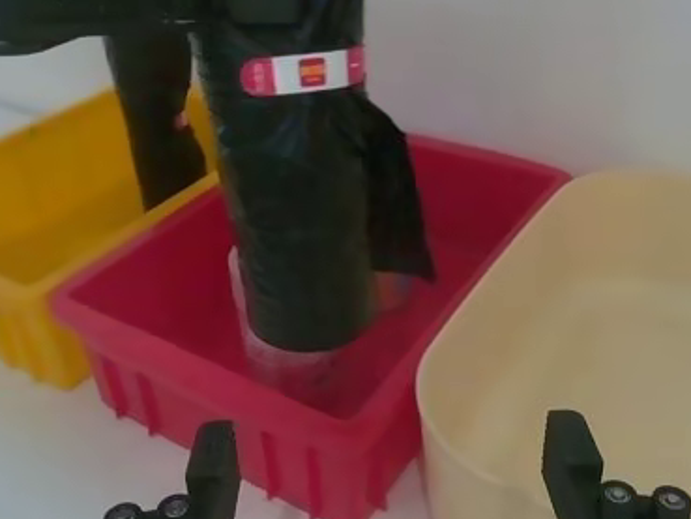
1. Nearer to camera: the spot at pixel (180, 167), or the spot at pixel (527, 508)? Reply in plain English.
The spot at pixel (527, 508) is closest.
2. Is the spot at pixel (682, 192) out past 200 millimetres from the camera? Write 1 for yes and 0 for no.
1
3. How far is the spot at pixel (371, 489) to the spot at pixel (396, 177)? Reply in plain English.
roughly 133 millimetres
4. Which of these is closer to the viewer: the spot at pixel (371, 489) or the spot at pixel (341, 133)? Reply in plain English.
Should be the spot at pixel (341, 133).
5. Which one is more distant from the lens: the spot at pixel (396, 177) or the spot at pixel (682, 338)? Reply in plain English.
The spot at pixel (682, 338), it's more distant.
